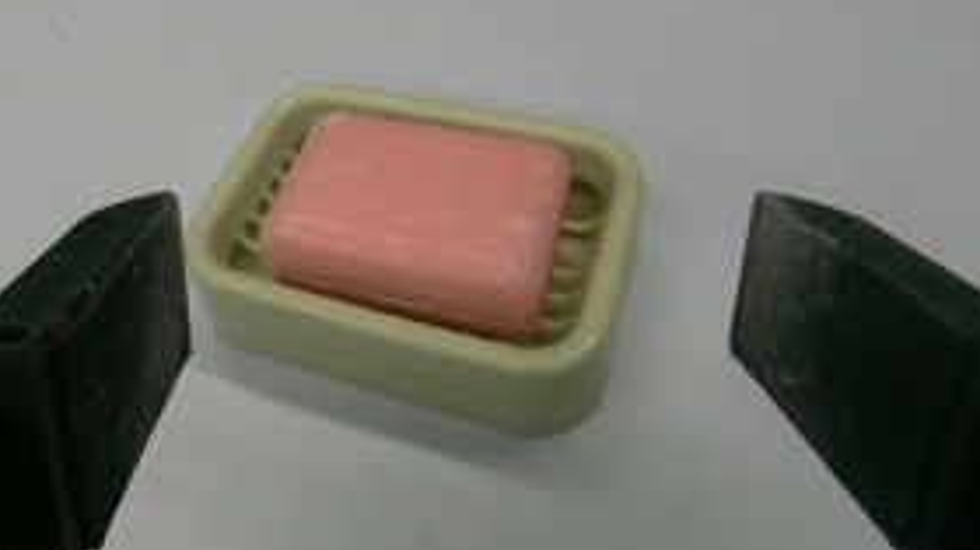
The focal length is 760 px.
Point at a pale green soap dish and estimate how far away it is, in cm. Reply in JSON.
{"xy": [526, 387], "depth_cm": 18.6}
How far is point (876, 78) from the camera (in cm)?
26.9
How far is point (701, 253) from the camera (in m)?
0.23
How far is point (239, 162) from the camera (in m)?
0.24
